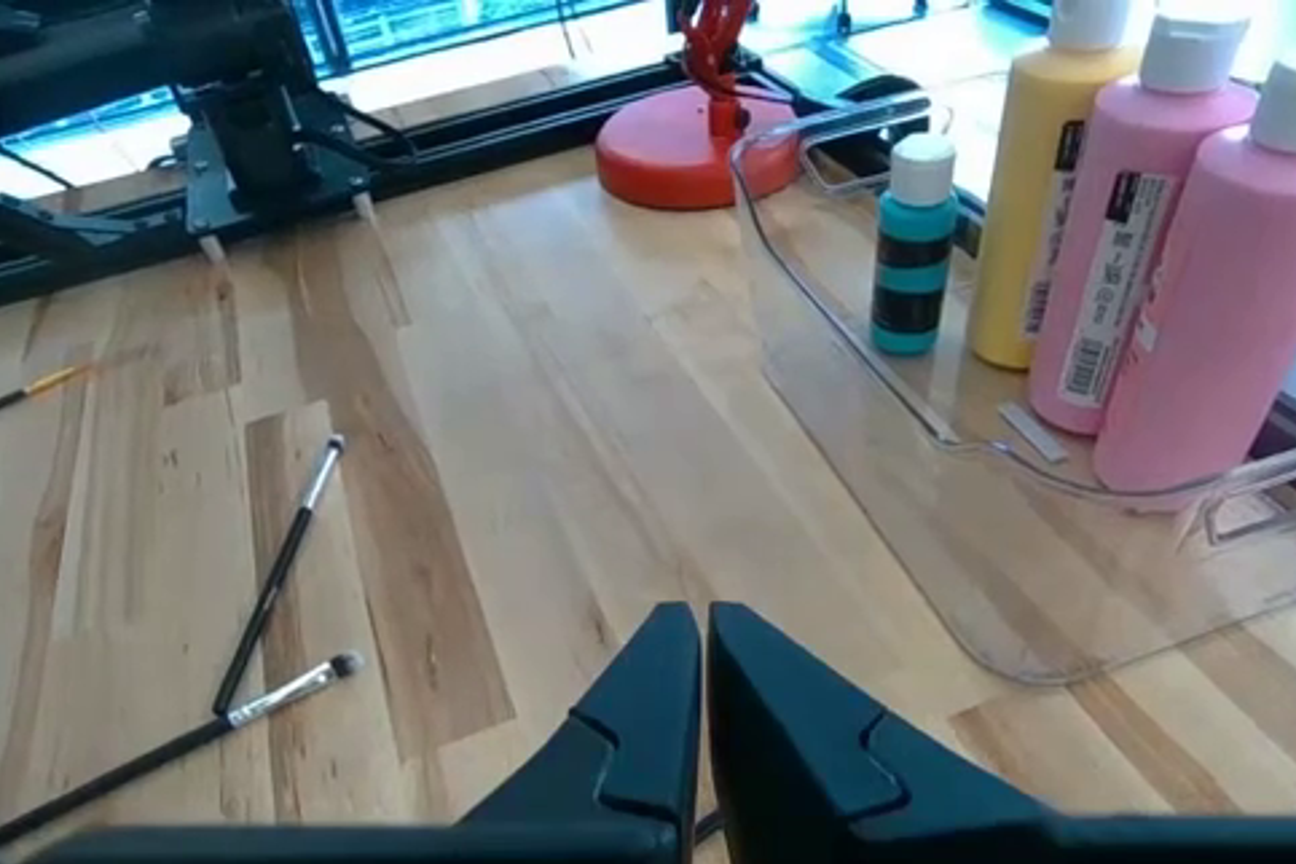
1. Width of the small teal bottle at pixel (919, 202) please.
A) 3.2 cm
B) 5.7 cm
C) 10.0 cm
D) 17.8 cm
A) 3.2 cm
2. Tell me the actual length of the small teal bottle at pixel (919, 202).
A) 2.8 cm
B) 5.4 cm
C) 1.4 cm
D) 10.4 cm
D) 10.4 cm
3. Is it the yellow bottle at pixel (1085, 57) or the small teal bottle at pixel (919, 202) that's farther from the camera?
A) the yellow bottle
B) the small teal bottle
B) the small teal bottle
